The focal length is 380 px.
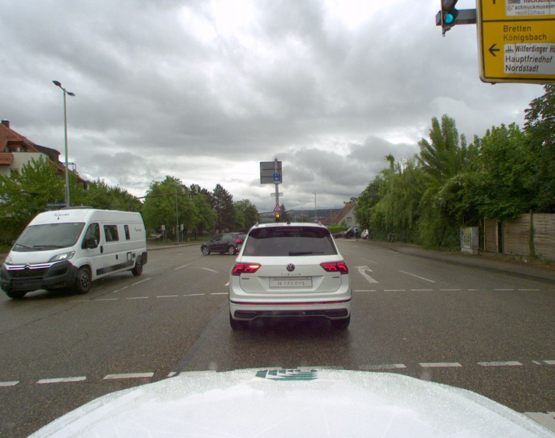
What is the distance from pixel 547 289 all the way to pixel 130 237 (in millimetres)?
12942

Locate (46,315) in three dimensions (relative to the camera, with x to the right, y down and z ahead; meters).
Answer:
(-4.51, 1.88, 7.38)

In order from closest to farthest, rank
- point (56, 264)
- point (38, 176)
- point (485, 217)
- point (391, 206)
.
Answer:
point (56, 264), point (485, 217), point (391, 206), point (38, 176)

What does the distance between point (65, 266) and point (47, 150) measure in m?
44.4

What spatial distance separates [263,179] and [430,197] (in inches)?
639

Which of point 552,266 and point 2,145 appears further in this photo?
point 2,145

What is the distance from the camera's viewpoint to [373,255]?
20718 millimetres

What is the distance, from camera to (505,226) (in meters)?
16.7

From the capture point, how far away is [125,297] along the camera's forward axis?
30.5ft

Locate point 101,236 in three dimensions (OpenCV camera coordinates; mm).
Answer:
(-5205, 528, 11214)

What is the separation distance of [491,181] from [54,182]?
34.0 meters

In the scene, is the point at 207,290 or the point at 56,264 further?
the point at 56,264

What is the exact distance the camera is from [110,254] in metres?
12.1

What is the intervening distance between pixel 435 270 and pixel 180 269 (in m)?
9.91

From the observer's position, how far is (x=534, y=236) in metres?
14.8

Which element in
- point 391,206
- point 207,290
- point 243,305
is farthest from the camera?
point 391,206

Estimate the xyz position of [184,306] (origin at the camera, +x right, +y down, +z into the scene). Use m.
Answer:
(-1.88, 1.77, 7.64)

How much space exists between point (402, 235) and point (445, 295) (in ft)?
95.9

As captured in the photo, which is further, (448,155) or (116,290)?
(448,155)

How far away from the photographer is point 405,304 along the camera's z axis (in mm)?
7440

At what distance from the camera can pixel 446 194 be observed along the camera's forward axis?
61.0ft

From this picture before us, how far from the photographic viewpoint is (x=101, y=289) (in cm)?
1098

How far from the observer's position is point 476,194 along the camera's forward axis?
58.7ft
